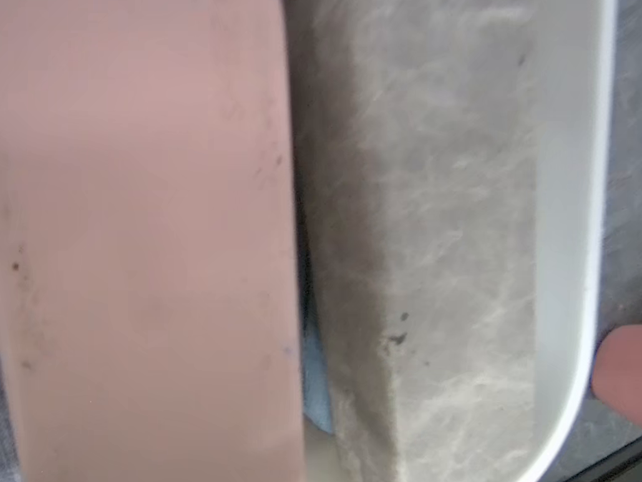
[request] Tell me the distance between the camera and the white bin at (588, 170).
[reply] It's about 16.3 cm away.
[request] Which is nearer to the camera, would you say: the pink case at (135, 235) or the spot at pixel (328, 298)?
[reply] The pink case at (135, 235) is closer to the camera.
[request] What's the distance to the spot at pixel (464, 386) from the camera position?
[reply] Roughly 13.9 cm.
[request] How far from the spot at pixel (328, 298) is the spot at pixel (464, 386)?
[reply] Estimated: 5.0 cm.
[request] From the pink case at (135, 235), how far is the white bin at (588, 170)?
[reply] That's roughly 14.8 cm.
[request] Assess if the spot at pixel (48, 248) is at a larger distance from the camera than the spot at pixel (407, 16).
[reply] No.
